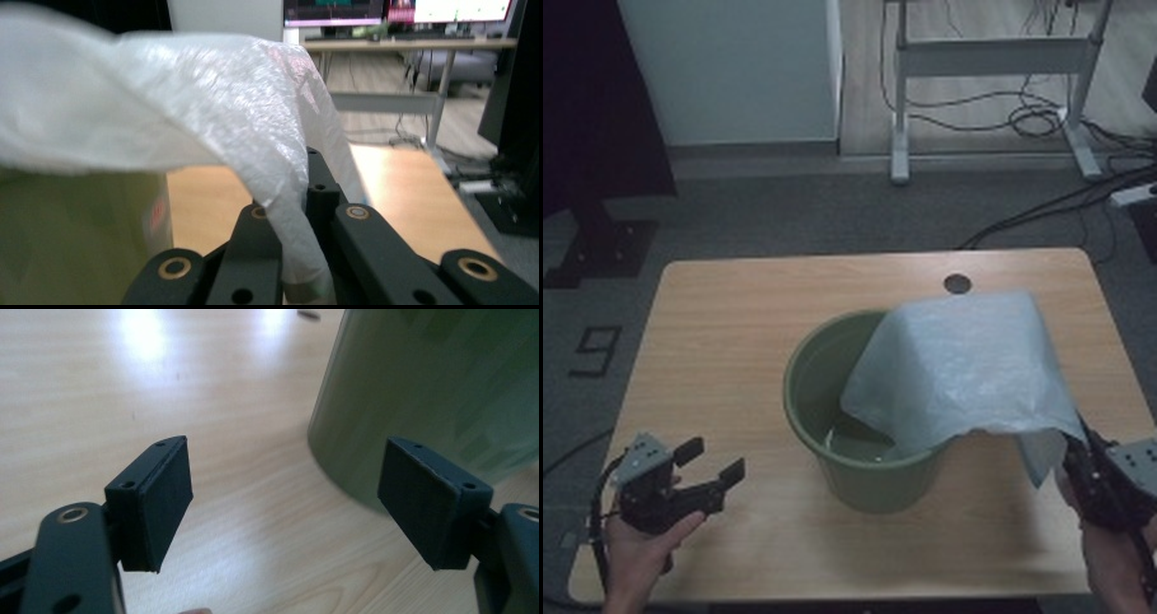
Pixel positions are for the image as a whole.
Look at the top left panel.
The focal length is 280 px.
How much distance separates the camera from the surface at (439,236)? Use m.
approx. 0.33 meters
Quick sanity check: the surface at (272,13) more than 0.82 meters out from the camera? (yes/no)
yes
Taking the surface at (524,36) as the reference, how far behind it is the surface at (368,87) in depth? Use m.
approx. 2.36 meters
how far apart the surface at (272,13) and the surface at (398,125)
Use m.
approx. 1.40 meters
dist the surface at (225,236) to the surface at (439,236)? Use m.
approx. 0.26 meters
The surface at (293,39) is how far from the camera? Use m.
approx. 2.01 meters
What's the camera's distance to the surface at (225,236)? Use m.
approx. 0.34 meters
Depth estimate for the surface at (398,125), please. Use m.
approx. 2.33 meters
